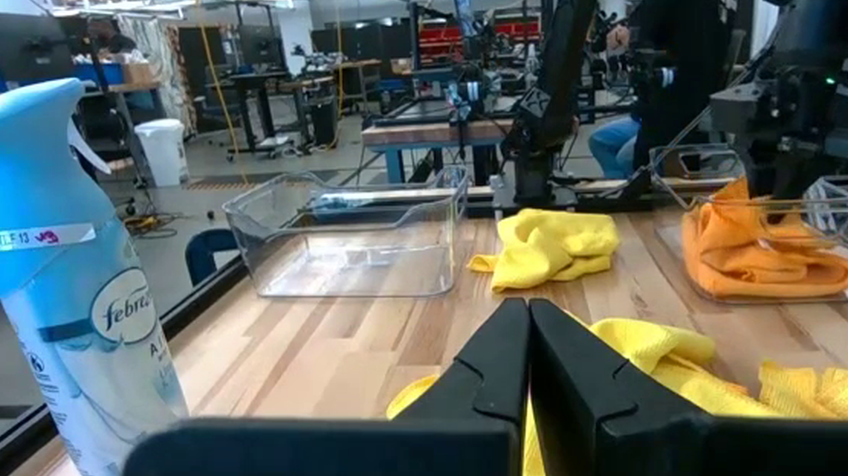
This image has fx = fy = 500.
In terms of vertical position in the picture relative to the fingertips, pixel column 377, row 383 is further down.
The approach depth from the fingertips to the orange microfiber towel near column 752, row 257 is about 34.9 cm.
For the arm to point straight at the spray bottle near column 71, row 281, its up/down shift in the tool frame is 4.6 cm down.
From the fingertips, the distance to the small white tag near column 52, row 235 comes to 24.7 cm.
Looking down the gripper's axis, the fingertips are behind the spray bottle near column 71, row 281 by 11.9 cm.
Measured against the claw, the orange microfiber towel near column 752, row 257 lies right.
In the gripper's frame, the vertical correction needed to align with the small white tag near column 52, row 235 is 2.2 cm down.
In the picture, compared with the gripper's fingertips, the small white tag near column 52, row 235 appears higher.
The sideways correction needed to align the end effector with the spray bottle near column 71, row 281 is 21.2 cm to the left.
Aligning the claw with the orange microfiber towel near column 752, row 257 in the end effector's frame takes 24.8 cm to the right and 12.6 cm down.
